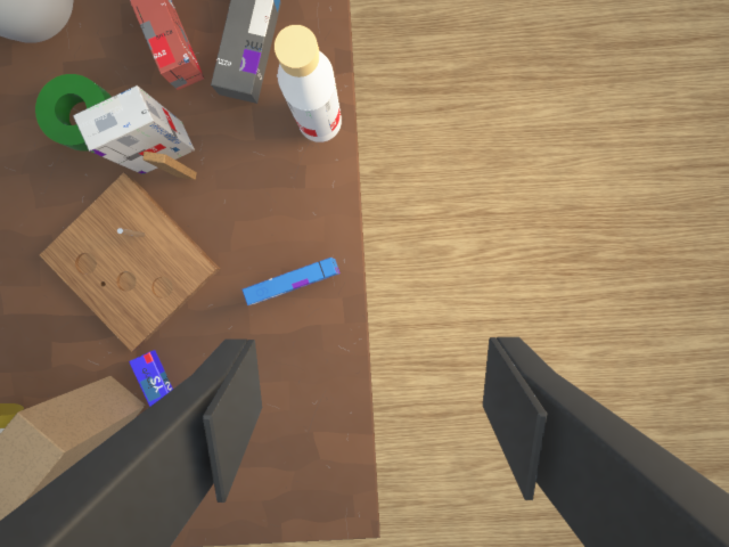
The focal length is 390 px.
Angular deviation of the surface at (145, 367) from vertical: 90°
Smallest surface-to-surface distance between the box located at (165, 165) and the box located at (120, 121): 1 cm
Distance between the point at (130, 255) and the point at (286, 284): 17 cm
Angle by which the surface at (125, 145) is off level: 90°
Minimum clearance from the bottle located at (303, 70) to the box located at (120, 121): 11 cm
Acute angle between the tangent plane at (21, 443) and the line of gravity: 90°
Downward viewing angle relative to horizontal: 89°
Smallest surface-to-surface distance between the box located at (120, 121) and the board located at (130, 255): 1 cm
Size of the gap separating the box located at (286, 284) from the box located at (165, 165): 13 cm
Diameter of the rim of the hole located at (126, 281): 2 cm
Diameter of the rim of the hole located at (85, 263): 2 cm
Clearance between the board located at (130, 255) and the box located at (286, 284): 4 cm
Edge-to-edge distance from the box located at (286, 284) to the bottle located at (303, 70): 12 cm
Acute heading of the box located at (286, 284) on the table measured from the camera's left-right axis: 20°
